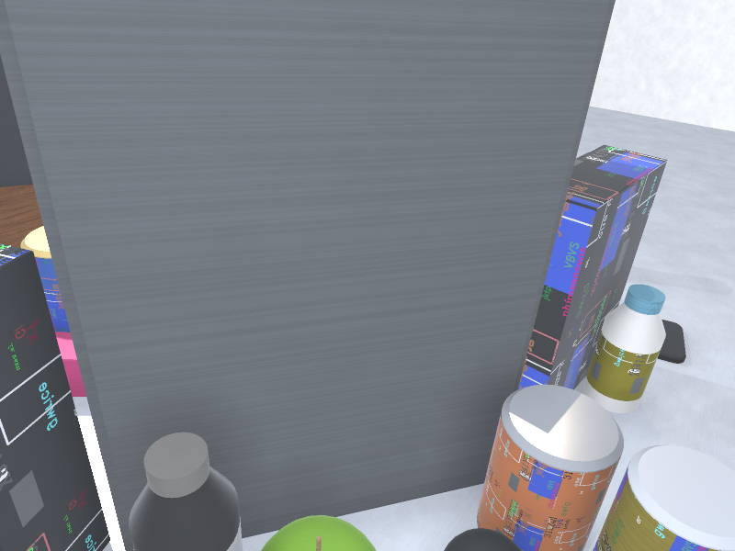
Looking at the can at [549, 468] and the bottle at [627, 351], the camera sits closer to the can.
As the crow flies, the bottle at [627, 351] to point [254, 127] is 38.6 cm.
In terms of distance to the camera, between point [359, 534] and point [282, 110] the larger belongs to point [359, 534].
